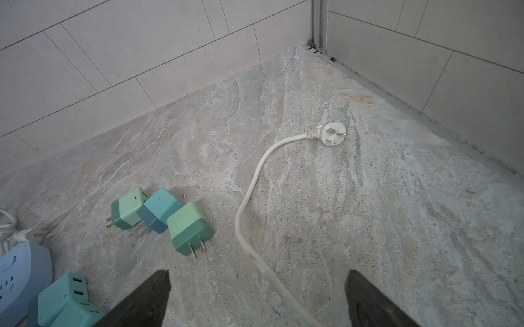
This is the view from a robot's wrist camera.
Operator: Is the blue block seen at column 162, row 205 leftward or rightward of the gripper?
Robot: left
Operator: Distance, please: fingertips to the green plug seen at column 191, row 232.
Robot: 0.133 m
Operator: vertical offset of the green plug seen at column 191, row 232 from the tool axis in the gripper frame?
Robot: down: 0.060 m
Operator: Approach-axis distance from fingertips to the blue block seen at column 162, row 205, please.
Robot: 0.141 m
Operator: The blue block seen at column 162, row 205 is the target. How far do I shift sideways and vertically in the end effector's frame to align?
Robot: left: 0.116 m / down: 0.054 m
